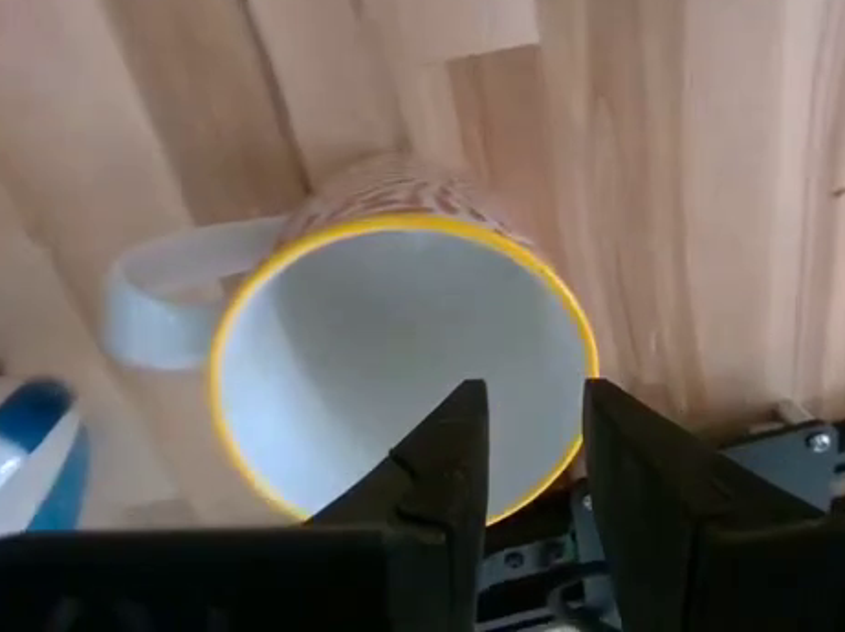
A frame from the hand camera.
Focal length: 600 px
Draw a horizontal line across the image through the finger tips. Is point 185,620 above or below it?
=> Point 185,620 appears below the finger tips in the image.
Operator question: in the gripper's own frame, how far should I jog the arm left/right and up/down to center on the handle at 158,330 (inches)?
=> The gripper should go 5.1 in to the left and 1.2 in down.
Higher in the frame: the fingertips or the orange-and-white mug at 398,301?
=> The orange-and-white mug at 398,301 is higher in the frame.
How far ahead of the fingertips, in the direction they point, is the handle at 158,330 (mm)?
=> Looks like 104 mm.
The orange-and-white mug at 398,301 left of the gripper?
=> Yes.
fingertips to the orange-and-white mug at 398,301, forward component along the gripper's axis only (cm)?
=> Approximately 10.8 cm.
